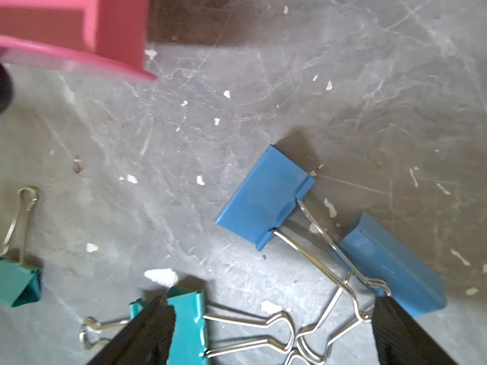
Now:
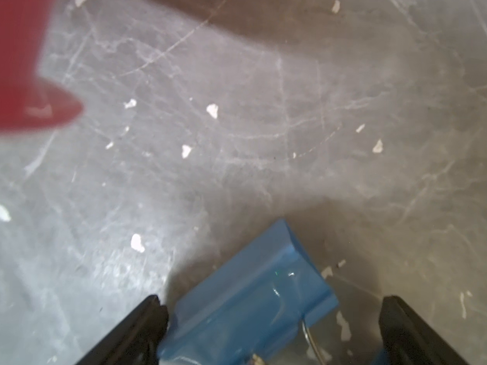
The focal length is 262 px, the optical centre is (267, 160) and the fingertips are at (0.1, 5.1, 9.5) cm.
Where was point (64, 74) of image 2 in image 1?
[151, 98]
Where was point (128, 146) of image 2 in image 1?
[187, 127]
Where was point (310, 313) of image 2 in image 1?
[299, 191]
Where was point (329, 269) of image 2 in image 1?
[313, 172]
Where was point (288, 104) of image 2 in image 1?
[268, 77]
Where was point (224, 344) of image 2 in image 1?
[252, 221]
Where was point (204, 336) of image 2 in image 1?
[236, 216]
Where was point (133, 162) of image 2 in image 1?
[191, 135]
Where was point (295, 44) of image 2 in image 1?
[266, 40]
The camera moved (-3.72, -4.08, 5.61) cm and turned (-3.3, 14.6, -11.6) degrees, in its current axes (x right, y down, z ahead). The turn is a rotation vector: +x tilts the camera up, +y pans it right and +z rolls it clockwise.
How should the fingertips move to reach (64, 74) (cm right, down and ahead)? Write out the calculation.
Same point in image 1: (151, 98)
Lens distortion: small
Corrected for the turn = (151, 98) rotated by (3.3, -14.6, 11.6) degrees = (76, 37)
Shift in y = 37 - 74 = -37 px
Pixels from centre = 37 - 160 = -123 px
Depth = (focal length × move down - pixels from centre × move ahead) / shift = (262 × (-4.08) - (-123) × 5.61) / (-37) = (-1068.96 - (-690.03)) / (-37) = -378.93 / (-37) = 10.2 cm
Right of the camera ≈ -7.9 cm
Down from the camera ≈ -3.2 cm
From the fingertips = (right, down, depth) - fingertips = (-7.9, -3.2, 10.2) - (0.1, 5.1, 9.5) = (-8.0, -8.3, 0.7) cm
Would closing now pinch that exact spot? no
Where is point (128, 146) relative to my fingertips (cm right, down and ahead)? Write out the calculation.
Same point in image 1: (187, 127)
Lens distortion: small
Corrected for the turn = (187, 127) rotated by (3.3, -14.6, 11.6) degrees = (117, 82)
Shift in y = 82 - 146 = -64 px
Pixels from centre = 82 - 160 = -78 px
Depth = (focal length × move down - pixels from centre × move ahead) / shift = (262 × (-4.08) - (-78) × 5.61) / (-64) = (-1068.96 - (-437.58)) / (-64) = -631.38 / (-64) = 9.9 cm
Right of the camera = (x - centre x) × depth / focal length = (128 - 267) × 9.9 / 262 = -5.3 cm
Down from the camera = (y - centre y) × depth / focal length = (146 - 160) × 9.9 / 262 = -0.5 cm
From the fingertips = (right, down, depth) - fingertips = (-5.3, -0.5, 9.9) - (0.1, 5.1, 9.5) = (-5.4, -5.6, 0.4) cm
Would closing now pinch that exact spot? no
